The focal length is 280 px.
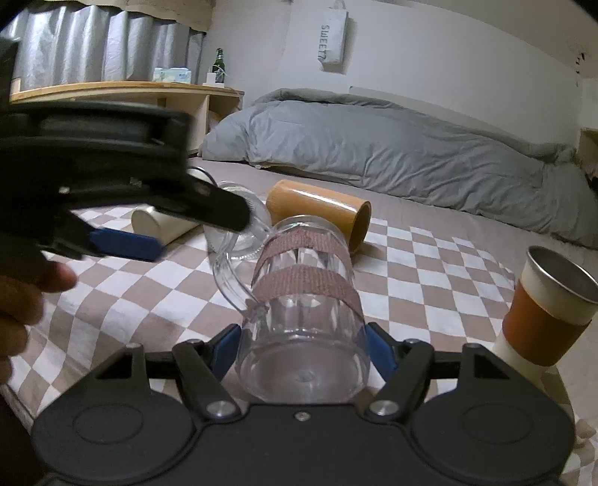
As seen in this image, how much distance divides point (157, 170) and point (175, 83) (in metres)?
1.048

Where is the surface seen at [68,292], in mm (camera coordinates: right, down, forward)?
(-246, 34, 211)

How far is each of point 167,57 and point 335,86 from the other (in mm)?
882

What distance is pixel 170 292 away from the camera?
0.243 m

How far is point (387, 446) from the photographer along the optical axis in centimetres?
4.4

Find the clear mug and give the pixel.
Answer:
(303, 299)

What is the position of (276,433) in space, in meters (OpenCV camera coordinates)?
(-0.006, 0.035, 0.049)

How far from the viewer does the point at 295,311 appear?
0.372ft

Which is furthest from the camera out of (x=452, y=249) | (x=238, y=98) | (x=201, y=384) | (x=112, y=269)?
(x=238, y=98)

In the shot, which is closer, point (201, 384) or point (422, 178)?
point (201, 384)

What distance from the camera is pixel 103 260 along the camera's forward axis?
268 millimetres

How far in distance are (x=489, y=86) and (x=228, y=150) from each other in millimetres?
1320

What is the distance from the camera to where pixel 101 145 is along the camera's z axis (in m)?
0.067

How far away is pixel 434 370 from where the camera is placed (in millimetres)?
81

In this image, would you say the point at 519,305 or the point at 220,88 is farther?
the point at 220,88

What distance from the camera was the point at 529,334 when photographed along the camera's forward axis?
150mm

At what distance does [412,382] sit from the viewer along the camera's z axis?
6.6 cm

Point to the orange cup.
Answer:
[321, 211]

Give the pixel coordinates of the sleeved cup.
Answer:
(549, 314)

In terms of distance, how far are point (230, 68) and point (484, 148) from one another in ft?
4.501
